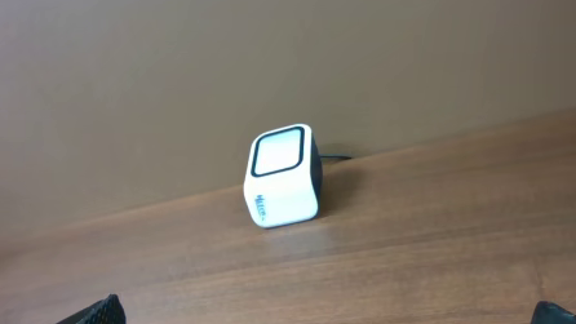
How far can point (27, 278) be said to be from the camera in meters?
0.667

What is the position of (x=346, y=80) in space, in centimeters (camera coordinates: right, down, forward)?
(8.3, -11.4, 58.4)

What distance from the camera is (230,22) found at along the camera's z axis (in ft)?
1.917

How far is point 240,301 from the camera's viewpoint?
42.3 cm

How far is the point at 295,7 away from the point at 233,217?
29.9 centimetres

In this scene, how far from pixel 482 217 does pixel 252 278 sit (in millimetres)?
247

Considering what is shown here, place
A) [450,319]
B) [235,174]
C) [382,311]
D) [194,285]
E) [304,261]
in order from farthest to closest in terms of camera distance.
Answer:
[235,174], [194,285], [304,261], [382,311], [450,319]

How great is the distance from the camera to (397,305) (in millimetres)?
341

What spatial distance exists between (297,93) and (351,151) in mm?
120

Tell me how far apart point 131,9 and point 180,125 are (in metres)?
0.178

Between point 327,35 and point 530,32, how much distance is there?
25.9cm

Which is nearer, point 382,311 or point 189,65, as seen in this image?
point 382,311

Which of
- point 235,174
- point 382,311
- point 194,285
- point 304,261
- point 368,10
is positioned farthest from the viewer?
point 235,174

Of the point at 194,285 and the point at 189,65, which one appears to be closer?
the point at 194,285

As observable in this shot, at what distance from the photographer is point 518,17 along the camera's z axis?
0.498 m

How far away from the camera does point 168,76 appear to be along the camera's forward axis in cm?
64.4

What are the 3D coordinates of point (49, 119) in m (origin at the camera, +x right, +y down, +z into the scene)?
(-0.391, -0.070, 0.727)

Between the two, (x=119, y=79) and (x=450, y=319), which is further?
(x=119, y=79)

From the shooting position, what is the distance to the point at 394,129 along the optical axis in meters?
0.601

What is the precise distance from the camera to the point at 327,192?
1.859ft

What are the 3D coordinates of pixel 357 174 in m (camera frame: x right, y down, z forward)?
(0.098, 0.018, 0.583)

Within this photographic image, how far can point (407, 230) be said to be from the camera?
1.404 ft

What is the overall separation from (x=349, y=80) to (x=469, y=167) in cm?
20.2
